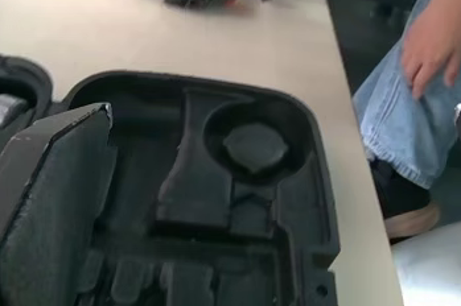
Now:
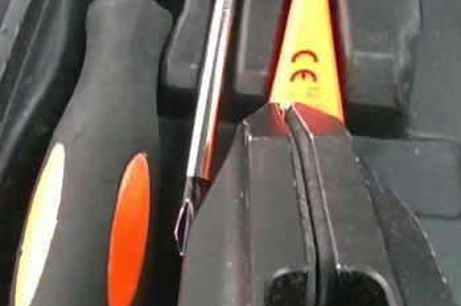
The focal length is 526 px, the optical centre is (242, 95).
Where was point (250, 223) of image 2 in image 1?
out of view
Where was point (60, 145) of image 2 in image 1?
out of view
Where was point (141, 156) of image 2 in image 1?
out of view
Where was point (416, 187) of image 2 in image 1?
out of view
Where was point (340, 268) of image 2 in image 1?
out of view
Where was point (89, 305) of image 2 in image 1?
out of view
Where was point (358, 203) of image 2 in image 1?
out of view
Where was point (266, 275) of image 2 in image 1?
out of view
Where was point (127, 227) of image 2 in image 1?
out of view
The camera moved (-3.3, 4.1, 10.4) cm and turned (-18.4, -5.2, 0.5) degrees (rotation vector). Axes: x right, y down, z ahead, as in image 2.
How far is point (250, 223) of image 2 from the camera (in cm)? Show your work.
In image 1: out of view, so can't triangulate
Depth by eye ~ 7.1 cm
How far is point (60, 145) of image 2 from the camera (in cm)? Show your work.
In image 1: out of view, so can't triangulate
Depth by eye ~ 9.8 cm
